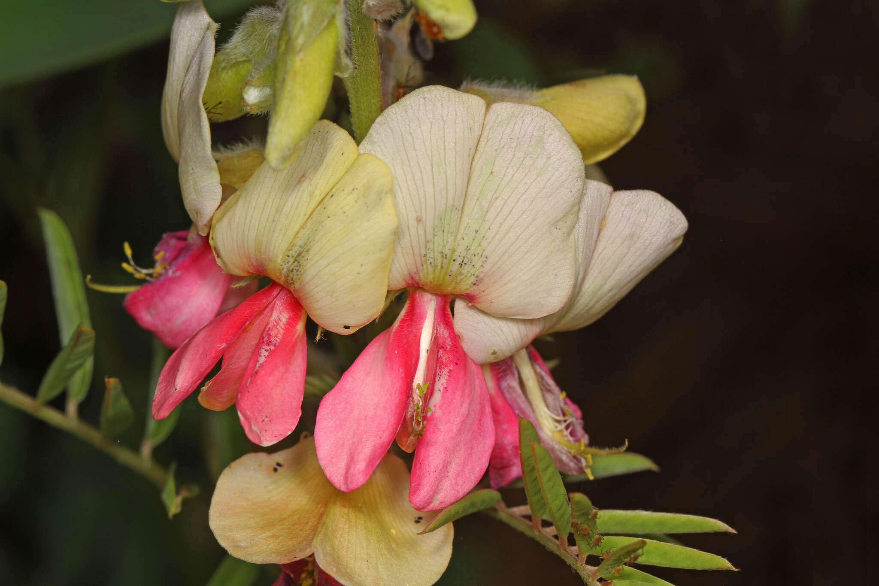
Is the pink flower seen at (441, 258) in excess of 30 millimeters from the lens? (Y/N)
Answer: Y
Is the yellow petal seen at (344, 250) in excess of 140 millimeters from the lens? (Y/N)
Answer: N
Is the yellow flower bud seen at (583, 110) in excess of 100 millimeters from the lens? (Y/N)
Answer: N
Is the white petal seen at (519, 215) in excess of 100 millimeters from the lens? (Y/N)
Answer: N
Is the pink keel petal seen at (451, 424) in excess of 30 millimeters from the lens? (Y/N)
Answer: Y
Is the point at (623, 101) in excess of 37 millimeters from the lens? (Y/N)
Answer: Y
